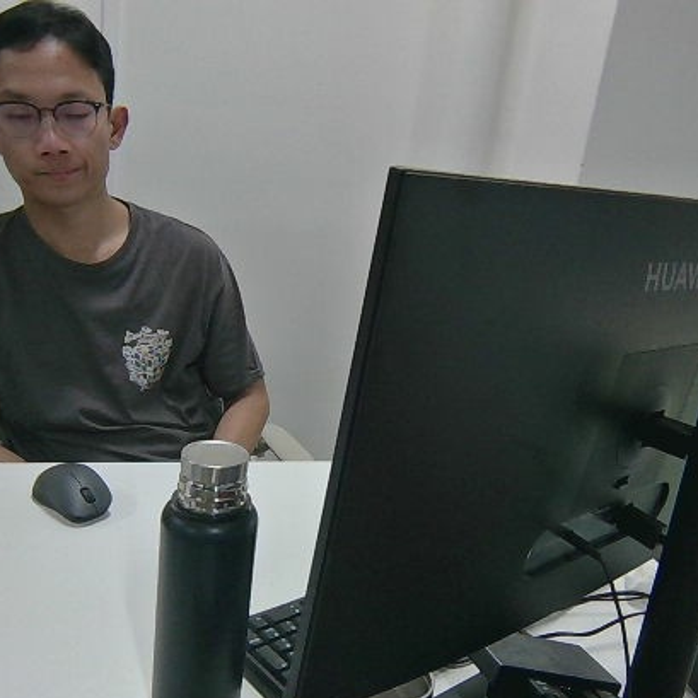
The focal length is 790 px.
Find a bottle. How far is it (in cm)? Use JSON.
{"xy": [209, 519], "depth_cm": 56.0}
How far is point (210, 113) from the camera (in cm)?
206.6
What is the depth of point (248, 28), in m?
2.020
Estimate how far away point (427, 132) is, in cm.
224.9
